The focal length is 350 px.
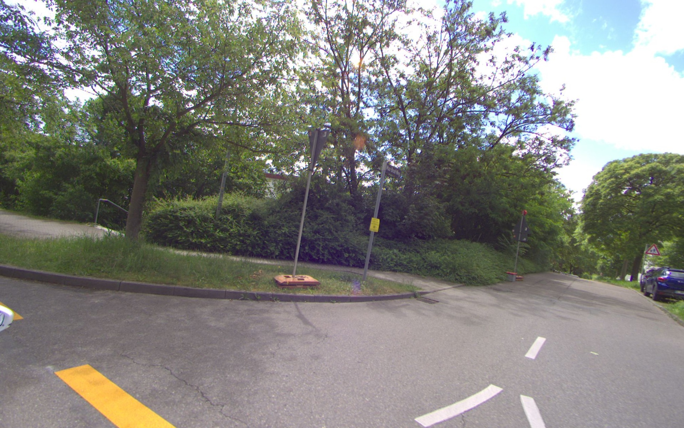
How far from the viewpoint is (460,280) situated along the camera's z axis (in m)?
11.7

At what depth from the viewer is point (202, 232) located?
10700 millimetres

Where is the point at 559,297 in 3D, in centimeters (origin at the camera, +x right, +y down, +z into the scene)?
(745, 246, 1212)

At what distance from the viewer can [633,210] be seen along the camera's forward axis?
32.9m

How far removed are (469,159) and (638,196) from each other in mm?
29957

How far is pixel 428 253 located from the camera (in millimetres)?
13039

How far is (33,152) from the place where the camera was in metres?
15.6

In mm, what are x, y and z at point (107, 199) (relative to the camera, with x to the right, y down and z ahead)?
(-9568, -918, 14271)

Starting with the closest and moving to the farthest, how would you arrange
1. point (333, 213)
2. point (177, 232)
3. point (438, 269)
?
point (177, 232), point (438, 269), point (333, 213)

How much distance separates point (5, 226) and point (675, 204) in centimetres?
3858

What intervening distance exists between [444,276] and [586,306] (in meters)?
4.32

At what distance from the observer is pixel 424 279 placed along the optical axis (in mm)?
11133

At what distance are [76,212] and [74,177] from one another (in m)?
1.66

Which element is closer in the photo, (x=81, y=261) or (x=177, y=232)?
(x=81, y=261)

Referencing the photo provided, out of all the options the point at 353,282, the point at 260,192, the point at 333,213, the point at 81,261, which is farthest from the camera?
the point at 260,192

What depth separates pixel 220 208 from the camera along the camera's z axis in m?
11.3

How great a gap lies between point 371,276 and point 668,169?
32.4 metres

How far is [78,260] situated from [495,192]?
16.2 metres

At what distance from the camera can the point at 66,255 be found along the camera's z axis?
6.36 meters

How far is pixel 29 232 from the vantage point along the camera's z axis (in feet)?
31.5

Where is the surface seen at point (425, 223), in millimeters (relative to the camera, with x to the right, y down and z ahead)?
(2923, -4, 12575)

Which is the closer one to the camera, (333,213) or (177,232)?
(177,232)
